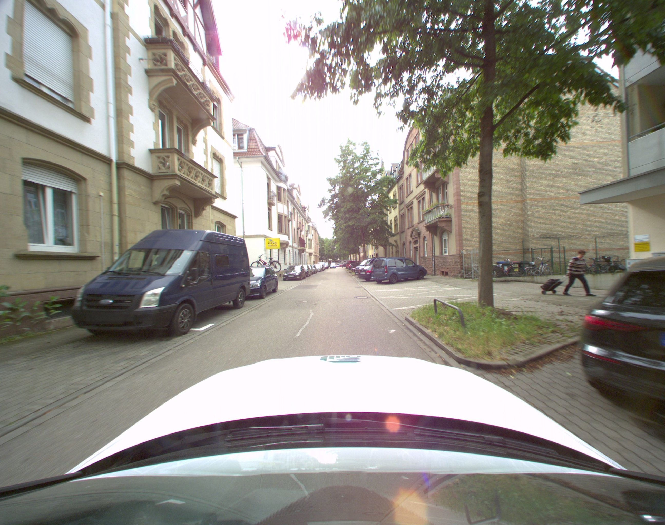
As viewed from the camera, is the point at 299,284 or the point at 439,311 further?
the point at 299,284

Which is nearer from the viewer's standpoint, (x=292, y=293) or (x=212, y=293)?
(x=212, y=293)

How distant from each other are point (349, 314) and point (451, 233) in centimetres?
1368

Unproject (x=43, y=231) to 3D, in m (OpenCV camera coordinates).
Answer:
(-7.08, -0.69, 6.00)

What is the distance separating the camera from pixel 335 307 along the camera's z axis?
8.92m

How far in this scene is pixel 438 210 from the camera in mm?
20555

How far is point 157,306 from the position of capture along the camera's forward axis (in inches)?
196

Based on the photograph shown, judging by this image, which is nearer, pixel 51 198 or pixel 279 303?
pixel 51 198

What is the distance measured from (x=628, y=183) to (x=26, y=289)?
1500 cm

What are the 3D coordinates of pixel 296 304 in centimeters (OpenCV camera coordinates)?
(-155, 167, 959)

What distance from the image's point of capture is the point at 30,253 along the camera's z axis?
536 cm

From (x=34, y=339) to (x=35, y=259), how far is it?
1.69m

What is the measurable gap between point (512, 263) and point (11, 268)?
21.3 m

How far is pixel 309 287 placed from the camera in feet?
55.5

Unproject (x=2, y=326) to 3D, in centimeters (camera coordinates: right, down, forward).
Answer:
(-650, 125, 484)

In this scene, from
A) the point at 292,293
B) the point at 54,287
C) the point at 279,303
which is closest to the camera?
the point at 54,287

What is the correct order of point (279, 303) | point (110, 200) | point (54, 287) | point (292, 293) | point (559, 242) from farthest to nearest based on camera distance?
1. point (559, 242)
2. point (292, 293)
3. point (279, 303)
4. point (110, 200)
5. point (54, 287)

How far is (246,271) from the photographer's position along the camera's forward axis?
9.44 meters

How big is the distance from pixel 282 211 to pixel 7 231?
24352mm

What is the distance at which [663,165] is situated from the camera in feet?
22.7

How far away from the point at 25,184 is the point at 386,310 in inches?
373

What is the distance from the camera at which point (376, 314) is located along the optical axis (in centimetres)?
760

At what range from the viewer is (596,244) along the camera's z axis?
1654cm
